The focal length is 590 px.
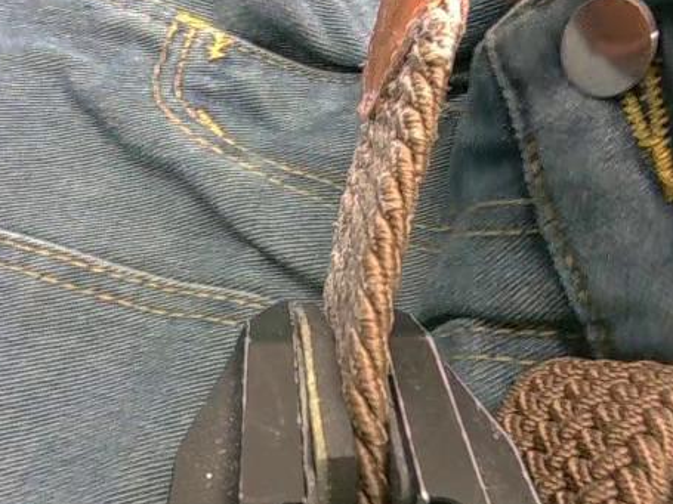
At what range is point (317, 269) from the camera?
4.51 inches

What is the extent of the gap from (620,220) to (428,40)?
0.142 ft

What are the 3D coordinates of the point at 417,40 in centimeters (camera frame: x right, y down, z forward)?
(1.1, -2.8, 8.0)

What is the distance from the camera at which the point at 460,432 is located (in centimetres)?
6.3

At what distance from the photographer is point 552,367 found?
0.086m

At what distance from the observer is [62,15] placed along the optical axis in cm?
15.8

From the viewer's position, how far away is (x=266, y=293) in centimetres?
11.8

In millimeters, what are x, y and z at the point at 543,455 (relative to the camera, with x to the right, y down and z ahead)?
(27, 26, 74)

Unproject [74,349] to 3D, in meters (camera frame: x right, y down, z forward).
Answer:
(-0.049, 0.018, 0.105)

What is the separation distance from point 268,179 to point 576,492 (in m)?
0.089

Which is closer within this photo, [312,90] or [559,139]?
[559,139]

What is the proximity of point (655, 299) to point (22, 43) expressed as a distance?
15.8 centimetres

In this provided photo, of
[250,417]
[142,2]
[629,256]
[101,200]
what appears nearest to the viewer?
[250,417]

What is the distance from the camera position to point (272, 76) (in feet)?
0.495

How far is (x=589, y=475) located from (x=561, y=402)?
0.039 feet

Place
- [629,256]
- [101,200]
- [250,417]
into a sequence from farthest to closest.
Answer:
[101,200] > [629,256] > [250,417]

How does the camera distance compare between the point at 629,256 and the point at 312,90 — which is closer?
the point at 629,256

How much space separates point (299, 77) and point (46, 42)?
68 mm

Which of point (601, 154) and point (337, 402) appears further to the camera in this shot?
point (601, 154)

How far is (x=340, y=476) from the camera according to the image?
60 mm

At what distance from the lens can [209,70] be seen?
15.0 centimetres

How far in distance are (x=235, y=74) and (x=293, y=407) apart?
0.354ft

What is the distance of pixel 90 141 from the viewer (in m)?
0.134
